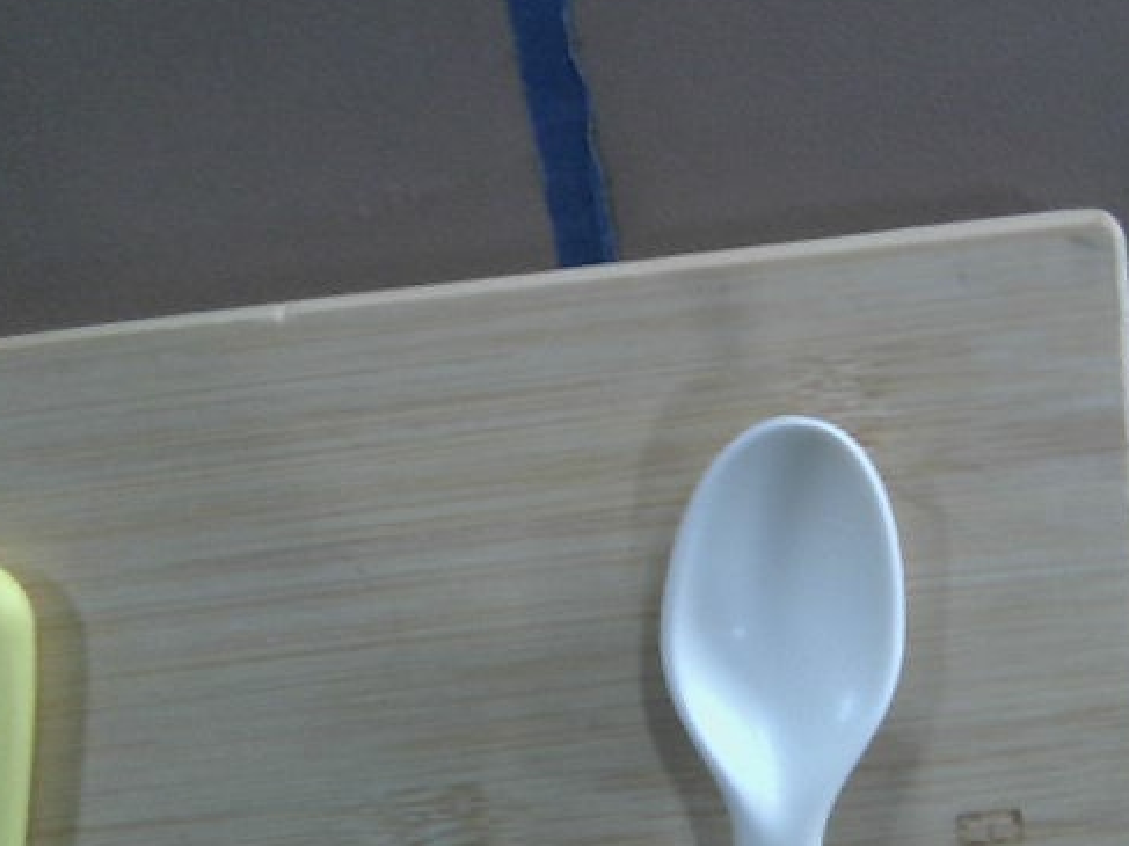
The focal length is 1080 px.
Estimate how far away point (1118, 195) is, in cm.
16.3
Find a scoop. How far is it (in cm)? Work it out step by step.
Pixel: (780, 633)
Edge pixels: (675, 709), (889, 709)
Size in pixels = 889 − 675 = 214 px
Actual size ≈ 2.9 cm
Depth = focal length × actual size ÷ size in pixels = 1080 × 2.9 ÷ 214 = 14.6 cm
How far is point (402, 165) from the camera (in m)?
0.163
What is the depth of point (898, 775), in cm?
15.8
